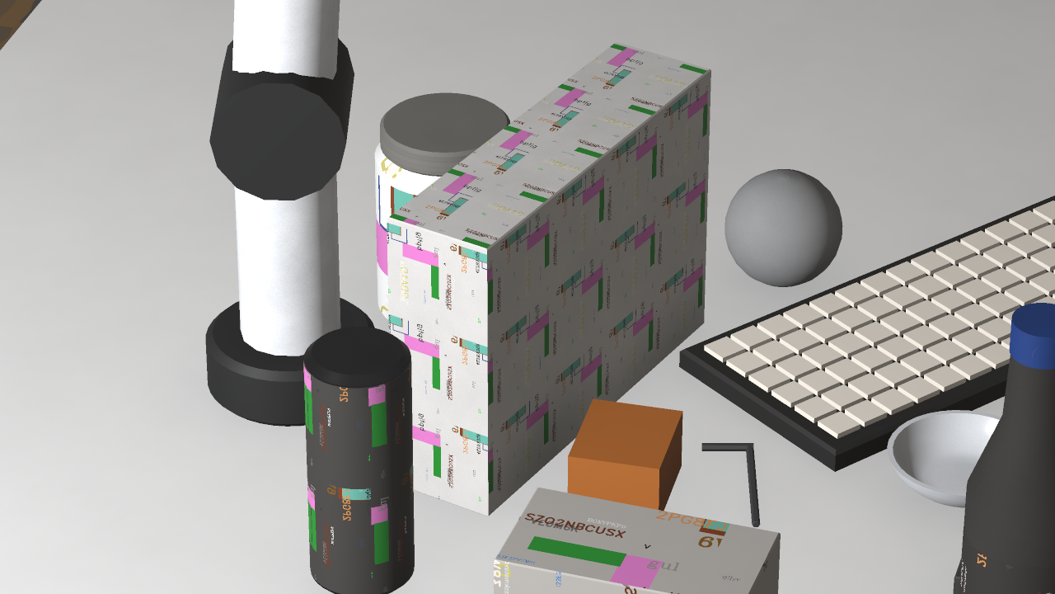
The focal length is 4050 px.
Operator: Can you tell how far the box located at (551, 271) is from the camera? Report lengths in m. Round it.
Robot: 2.1 meters
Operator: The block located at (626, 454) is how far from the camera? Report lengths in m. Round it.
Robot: 2.1 meters
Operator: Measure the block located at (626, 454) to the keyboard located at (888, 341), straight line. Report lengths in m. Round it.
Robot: 0.2 meters
